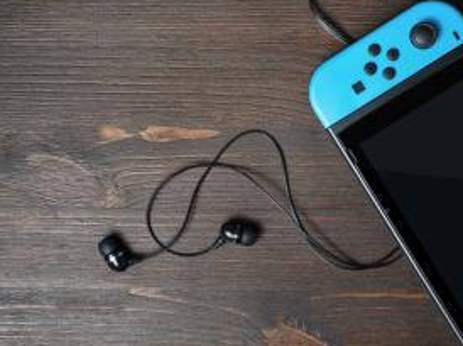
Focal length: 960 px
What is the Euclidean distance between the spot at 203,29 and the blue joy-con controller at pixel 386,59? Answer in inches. 4.3in
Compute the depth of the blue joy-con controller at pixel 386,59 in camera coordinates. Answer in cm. 55.0cm
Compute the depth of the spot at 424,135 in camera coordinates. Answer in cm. 54.3cm
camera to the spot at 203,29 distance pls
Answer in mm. 570mm
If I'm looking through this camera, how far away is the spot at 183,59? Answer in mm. 570mm
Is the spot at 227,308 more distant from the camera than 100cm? No
